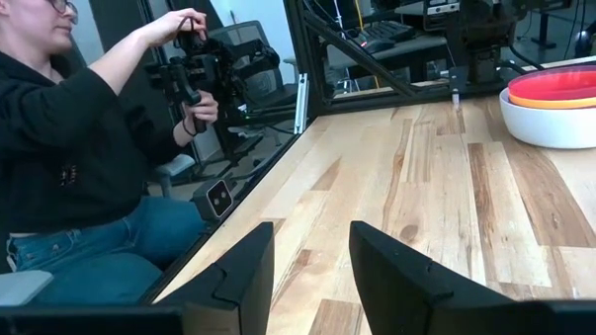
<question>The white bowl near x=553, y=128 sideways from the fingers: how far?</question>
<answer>It's 0.321 metres right.</answer>
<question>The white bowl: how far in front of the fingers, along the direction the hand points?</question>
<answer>About 0.298 metres along the axis.</answer>
